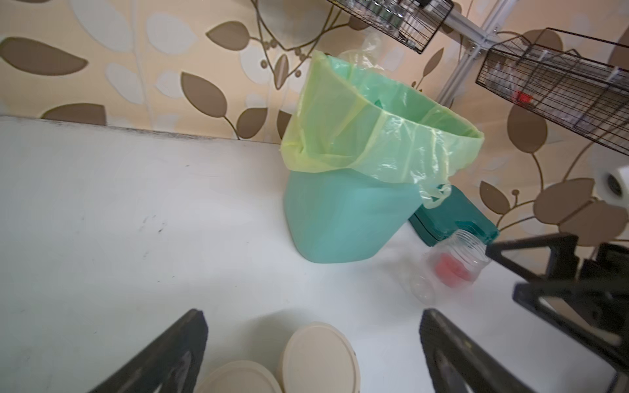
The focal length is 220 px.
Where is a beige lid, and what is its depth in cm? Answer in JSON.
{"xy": [317, 362], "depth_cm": 21.5}
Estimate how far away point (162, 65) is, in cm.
44.7
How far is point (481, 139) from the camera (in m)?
0.27
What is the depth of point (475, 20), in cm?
65.4
